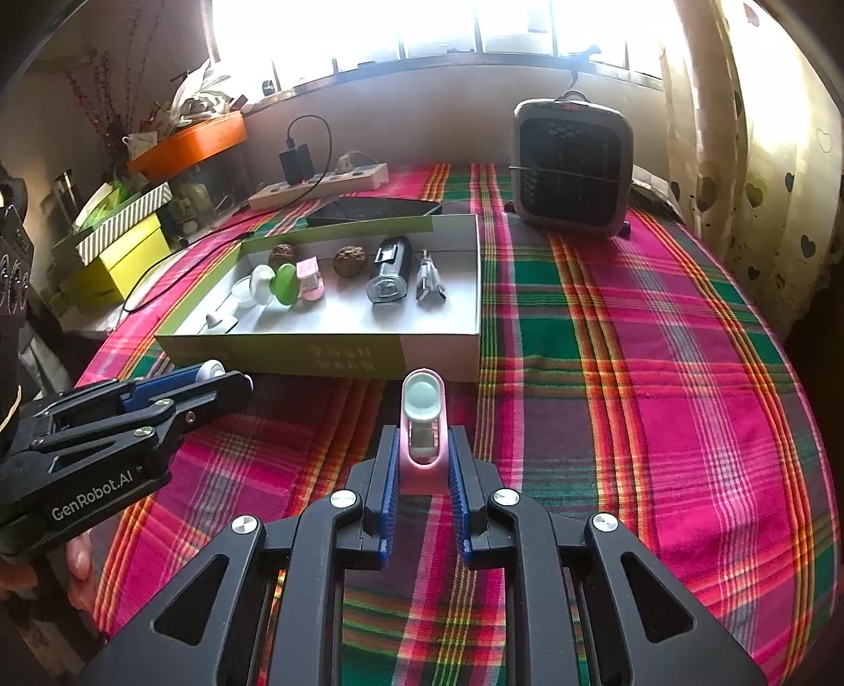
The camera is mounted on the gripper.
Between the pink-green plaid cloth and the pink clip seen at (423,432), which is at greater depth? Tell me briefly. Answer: The pink-green plaid cloth lies farther out.
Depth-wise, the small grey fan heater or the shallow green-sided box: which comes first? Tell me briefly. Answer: It's the shallow green-sided box.
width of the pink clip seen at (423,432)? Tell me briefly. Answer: Somewhere near 1.7 centimeters.
